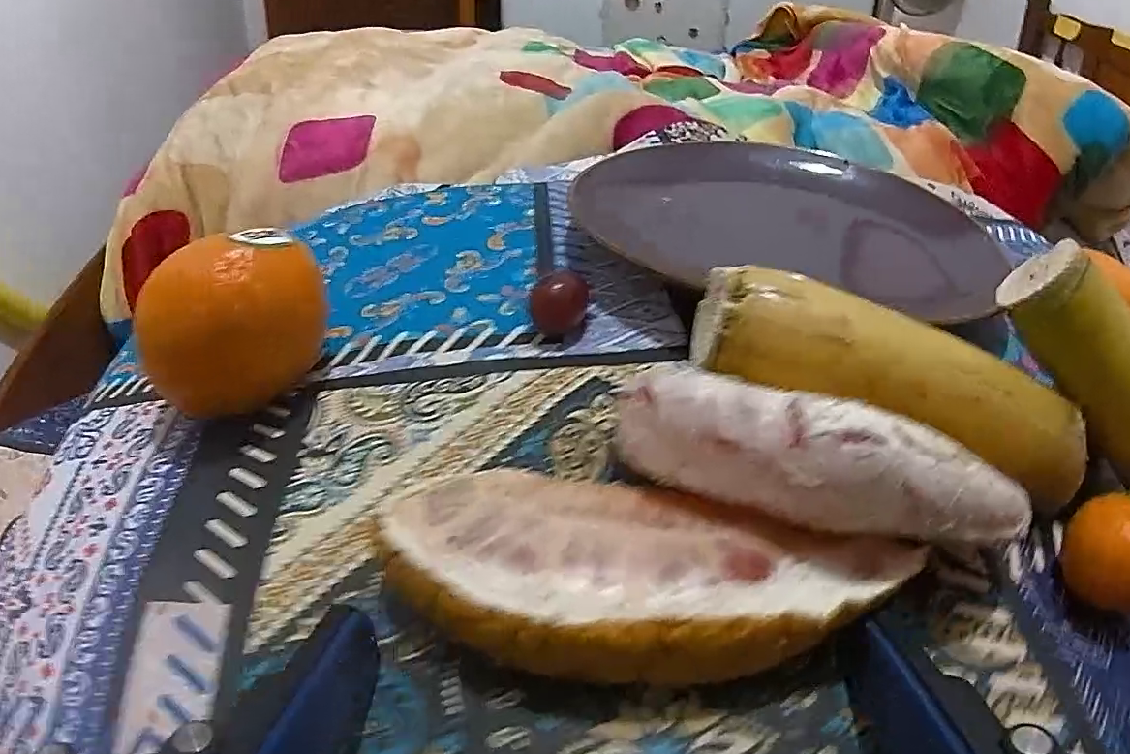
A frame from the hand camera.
With only rightward moves allowed in the camera's view, which of the small dark red fruit located at 560,303 or the peeled pomelo segment located at 814,454 should be moved to close the gap between them? Answer: the small dark red fruit
To line the cut pomelo wedge located at 640,589 up horizontally with the peeled pomelo segment located at 814,454 in the image, which way should it slide, right or left? Answer: right
In a coordinate system for this image where y increases upward, would the small dark red fruit located at 560,303 get a lower y value than the cut pomelo wedge located at 640,589? Answer: no
